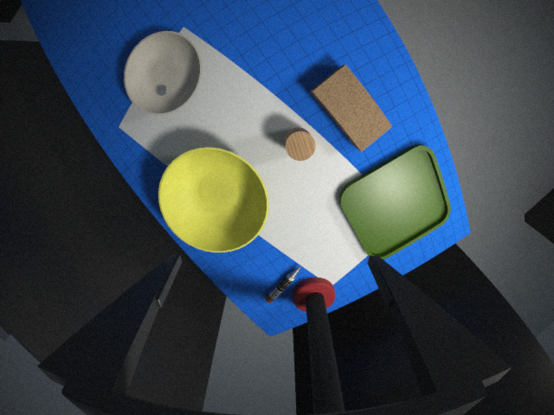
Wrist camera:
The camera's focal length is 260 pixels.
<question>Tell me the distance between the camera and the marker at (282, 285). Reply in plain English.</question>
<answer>Looking through the camera, the marker at (282, 285) is about 51.4 cm away.</answer>
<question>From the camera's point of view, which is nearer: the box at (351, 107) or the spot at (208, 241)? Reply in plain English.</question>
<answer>When the box at (351, 107) and the spot at (208, 241) are compared by distance to the camera, the closer is the box at (351, 107).</answer>
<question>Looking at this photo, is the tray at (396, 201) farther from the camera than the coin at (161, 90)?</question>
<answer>yes</answer>
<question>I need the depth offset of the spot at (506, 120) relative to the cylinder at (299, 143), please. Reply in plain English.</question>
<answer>The range offset of the spot at (506, 120) beyond the cylinder at (299, 143) is 80.3 cm.</answer>
